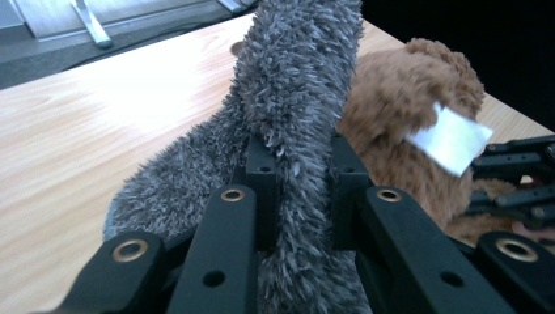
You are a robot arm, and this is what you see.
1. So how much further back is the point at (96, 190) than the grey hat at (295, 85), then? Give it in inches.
6.8
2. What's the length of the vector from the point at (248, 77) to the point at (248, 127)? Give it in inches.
0.8
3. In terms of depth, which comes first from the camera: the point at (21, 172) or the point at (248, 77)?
point at (248, 77)
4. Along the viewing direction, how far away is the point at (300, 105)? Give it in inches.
3.8
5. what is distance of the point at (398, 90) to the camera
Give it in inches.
6.7
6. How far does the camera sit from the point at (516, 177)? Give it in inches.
9.8
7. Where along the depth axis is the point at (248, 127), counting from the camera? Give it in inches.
4.6
